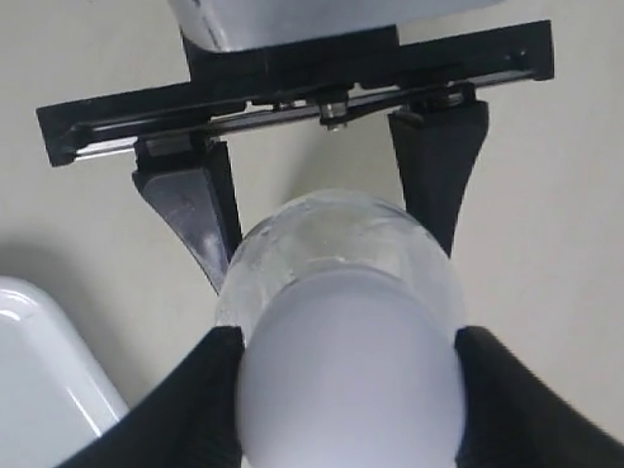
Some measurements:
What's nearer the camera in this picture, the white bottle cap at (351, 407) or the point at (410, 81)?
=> the white bottle cap at (351, 407)
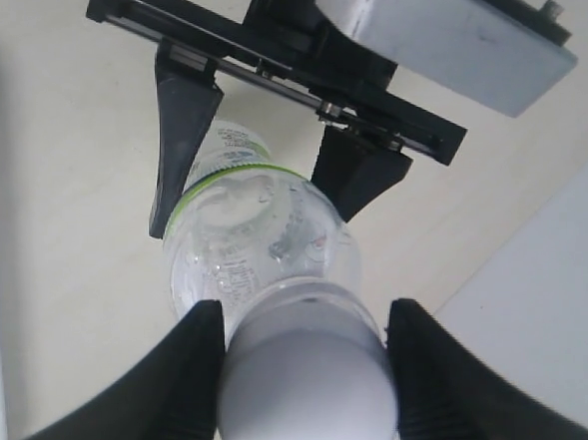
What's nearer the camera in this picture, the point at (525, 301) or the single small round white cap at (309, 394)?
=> the single small round white cap at (309, 394)
